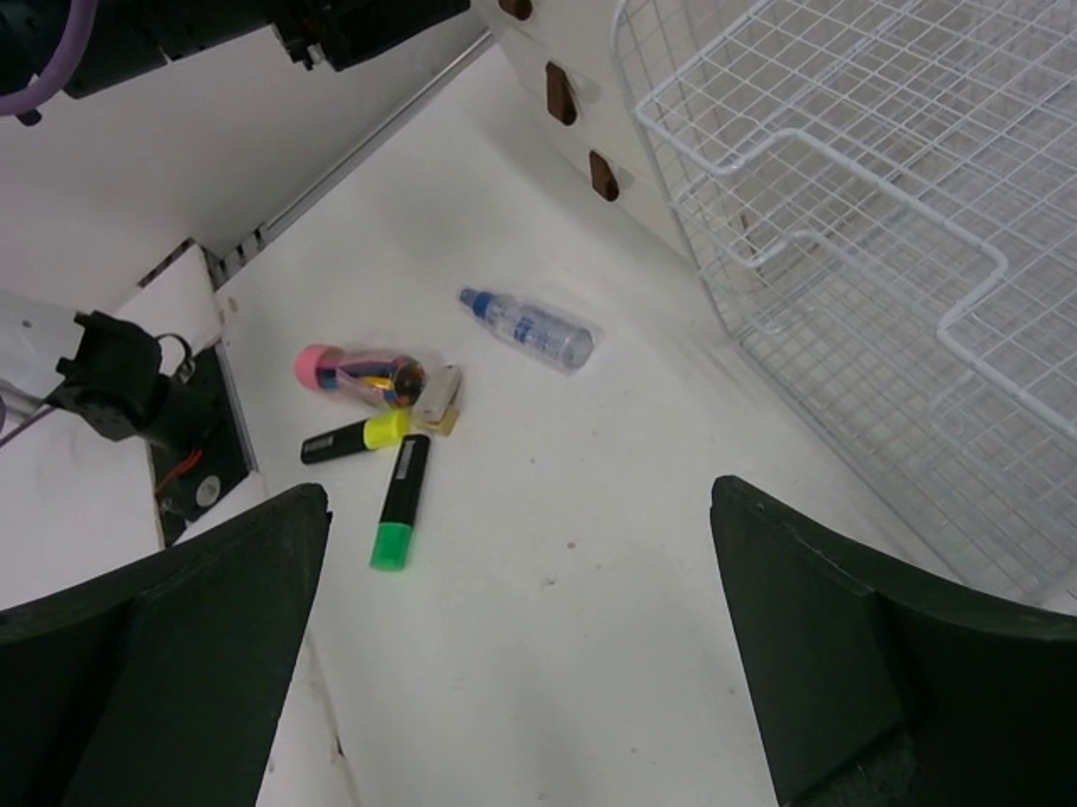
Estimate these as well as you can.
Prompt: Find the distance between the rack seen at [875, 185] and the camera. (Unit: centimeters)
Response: 21.1 cm.

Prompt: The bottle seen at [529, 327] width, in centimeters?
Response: 3.5 cm.

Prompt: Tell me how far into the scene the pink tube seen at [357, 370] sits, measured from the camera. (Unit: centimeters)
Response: 53.0 cm.

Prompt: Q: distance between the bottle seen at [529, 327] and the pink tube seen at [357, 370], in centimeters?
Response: 14.3 cm.

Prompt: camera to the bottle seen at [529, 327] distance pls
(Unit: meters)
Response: 0.505 m.

